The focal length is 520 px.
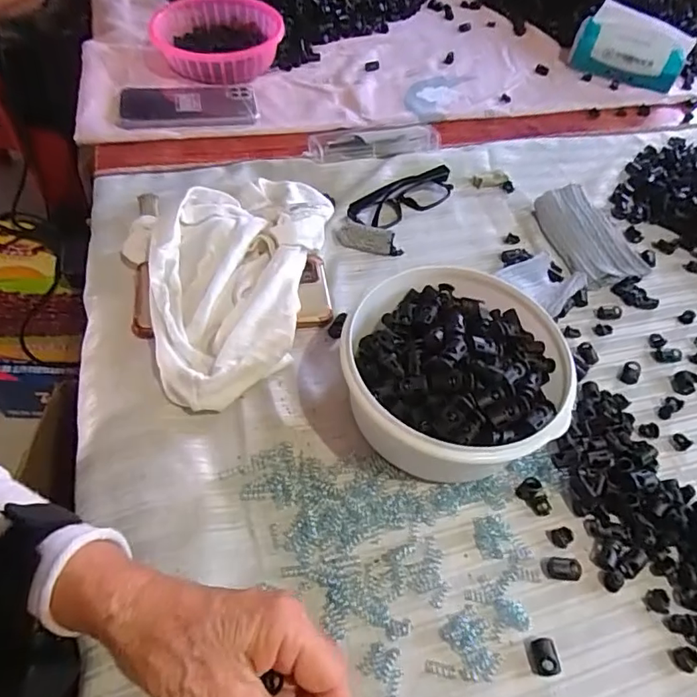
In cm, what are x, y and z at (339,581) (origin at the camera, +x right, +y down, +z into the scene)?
(-0.5, 14.9, 33.7)

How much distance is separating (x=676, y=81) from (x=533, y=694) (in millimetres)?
887

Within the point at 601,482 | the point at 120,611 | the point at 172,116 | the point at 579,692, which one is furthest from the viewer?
the point at 172,116

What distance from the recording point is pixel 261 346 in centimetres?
40.4

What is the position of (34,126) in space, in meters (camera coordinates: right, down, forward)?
(-0.515, -0.363, 0.853)

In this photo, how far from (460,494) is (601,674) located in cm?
13.1

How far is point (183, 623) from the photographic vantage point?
244 mm

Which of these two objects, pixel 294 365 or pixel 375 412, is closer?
pixel 375 412

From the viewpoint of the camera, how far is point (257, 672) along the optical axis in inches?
9.87

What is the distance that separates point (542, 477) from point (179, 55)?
684mm

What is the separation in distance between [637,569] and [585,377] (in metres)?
0.155

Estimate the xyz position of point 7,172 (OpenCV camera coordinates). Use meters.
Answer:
(-0.599, -0.310, 0.918)

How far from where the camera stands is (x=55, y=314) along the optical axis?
807 millimetres

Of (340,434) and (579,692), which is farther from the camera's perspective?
(340,434)

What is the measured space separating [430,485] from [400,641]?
10.1 centimetres

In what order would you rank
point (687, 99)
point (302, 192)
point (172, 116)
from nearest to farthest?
point (302, 192), point (172, 116), point (687, 99)

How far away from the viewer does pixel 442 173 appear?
58.6cm

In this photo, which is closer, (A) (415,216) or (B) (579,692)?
(B) (579,692)

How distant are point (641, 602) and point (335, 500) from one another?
0.212 metres

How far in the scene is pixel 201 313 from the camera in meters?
0.424

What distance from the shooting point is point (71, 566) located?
25.9 centimetres

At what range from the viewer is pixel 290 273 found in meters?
0.441

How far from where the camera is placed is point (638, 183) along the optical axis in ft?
2.035
